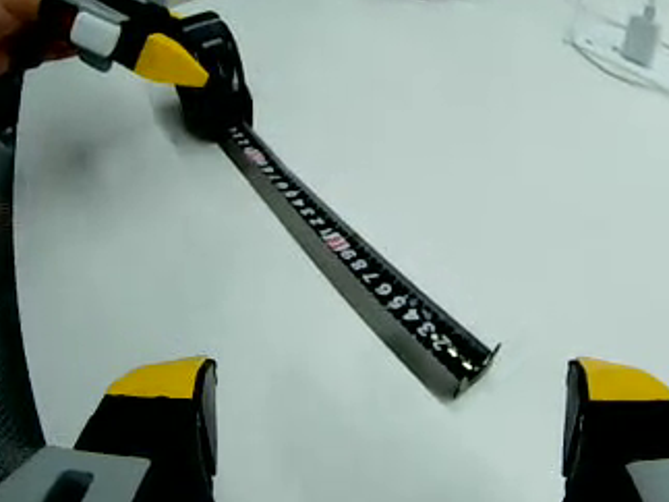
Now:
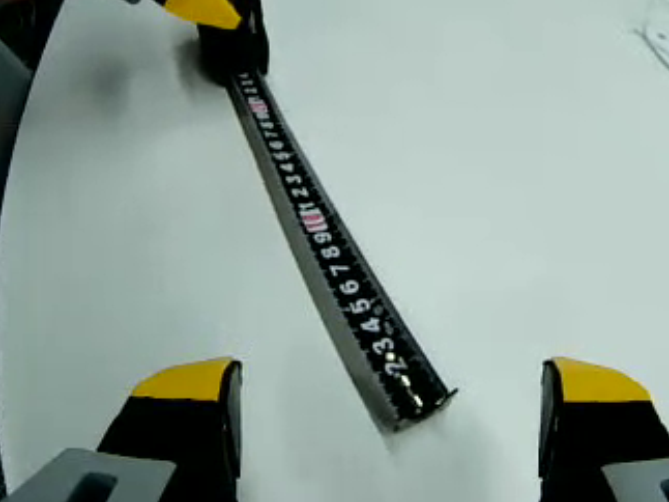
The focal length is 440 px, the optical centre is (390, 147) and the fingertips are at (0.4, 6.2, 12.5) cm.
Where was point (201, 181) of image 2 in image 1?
[218, 227]
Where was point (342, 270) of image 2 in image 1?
[374, 277]
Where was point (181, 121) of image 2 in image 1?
[179, 177]
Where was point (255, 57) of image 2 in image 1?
[240, 111]
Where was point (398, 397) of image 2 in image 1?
[452, 366]
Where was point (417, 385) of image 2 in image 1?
[464, 353]
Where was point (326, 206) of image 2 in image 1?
[343, 229]
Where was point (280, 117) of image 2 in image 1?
[278, 161]
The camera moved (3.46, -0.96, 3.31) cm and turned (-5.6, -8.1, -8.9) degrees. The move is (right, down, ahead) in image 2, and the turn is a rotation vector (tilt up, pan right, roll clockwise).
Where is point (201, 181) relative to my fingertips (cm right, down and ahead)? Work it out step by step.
Match in image 1: (218, 227)
Lens distortion: small
With the camera's turn undone = (218, 227) rotated by (5.6, 8.1, 8.9) degrees = (281, 159)
Parallax in x = 281 - 201 = 80 px
Pixels from centre = 281 - 390 = -109 px
Depth = (focal length * move right - pixels from centre * move ahead) / parallax = (440 * 3.46 - (-109) * 3.31) / 80 = (1522.4 - (-360.79)) / 80 = 1883.19 / 80 = 23.5 cm
Right of the camera ~ -10.8 cm
Down from the camera ~ 2.0 cm
From the fingertips = (right, down, depth) - fingertips = (-10.8, 2.0, 23.5) - (0.4, 6.2, 12.5) = (-11.2, -4.2, 11.0) cm
Is that point where the fingertips would close? no
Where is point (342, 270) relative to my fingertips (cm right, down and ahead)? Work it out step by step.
Match in image 1: (374, 277)
Lens distortion: small
With the camera's turn undone = (374, 277) rotated by (5.6, 8.1, 8.9) degrees = (420, 233)
Parallax in x = 420 - 342 = 78 px
Pixels from centre = 420 - 390 = 30 px
Depth = (focal length * move right - pixels from centre * move ahead) / parallax = (440 * 3.46 - 30 * 3.31) / 78 = (1522.4 - 99.3) / 78 = 1423.1 / 78 = 18.2 cm
Right of the camera ~ -2.0 cm
Down from the camera ~ 5.3 cm
From the fingertips = (right, down, depth) - fingertips = (-2.0, 5.3, 18.2) - (0.4, 6.2, 12.5) = (-2.4, -0.9, 5.7) cm
Is that point where the fingertips would close? no
